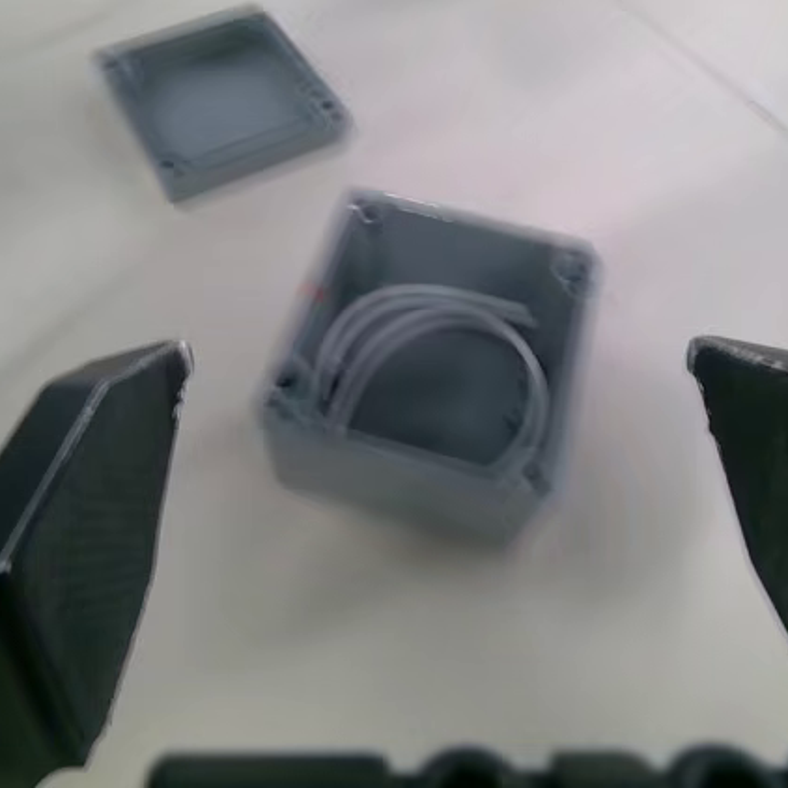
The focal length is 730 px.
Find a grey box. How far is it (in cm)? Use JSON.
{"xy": [460, 376], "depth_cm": 20.2}
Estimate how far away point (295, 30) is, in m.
0.320
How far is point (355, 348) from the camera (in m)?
0.199
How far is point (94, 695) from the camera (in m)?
0.069
